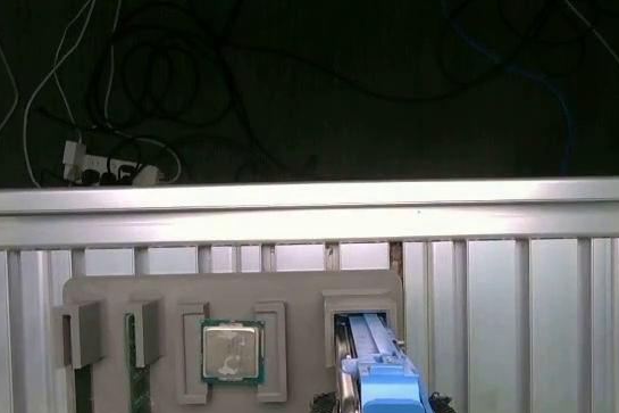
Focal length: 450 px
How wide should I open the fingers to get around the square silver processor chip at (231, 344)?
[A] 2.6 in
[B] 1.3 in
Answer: B
